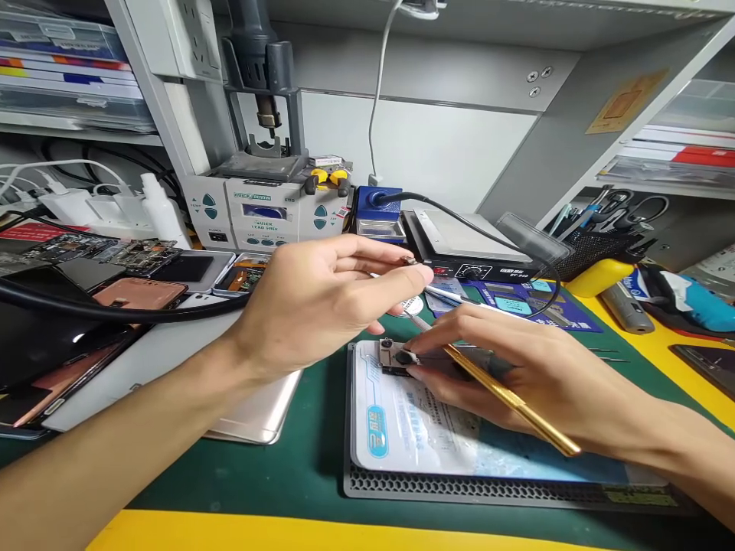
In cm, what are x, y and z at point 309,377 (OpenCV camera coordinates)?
(-5.1, 11.7, 20.6)

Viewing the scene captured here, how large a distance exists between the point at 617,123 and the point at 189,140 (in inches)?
20.08

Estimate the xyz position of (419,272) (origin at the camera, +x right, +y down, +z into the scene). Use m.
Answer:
(0.027, -0.002, 0.136)

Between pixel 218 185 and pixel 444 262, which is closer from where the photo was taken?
pixel 218 185

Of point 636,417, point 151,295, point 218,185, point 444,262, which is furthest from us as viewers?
point 444,262

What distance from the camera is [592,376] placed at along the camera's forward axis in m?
0.136

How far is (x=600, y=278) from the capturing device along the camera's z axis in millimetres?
372

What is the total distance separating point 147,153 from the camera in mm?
343

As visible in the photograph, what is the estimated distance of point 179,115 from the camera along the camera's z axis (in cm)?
27.2

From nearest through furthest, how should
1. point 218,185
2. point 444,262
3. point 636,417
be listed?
point 636,417 < point 218,185 < point 444,262

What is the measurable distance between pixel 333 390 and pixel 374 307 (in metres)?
0.146

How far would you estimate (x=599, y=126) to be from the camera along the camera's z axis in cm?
32.9

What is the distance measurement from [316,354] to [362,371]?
98 millimetres

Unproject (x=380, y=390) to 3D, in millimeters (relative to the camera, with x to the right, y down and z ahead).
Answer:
(8, 109, 176)

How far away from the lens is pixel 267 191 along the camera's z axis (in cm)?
25.9

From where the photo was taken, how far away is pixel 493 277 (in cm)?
37.2

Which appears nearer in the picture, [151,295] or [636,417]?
[636,417]

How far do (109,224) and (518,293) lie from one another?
61.1cm

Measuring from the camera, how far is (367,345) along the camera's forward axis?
207mm

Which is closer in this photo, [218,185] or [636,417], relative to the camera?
[636,417]

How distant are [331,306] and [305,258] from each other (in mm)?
37

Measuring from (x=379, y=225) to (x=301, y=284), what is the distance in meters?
0.304

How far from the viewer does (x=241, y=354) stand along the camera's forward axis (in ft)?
0.337
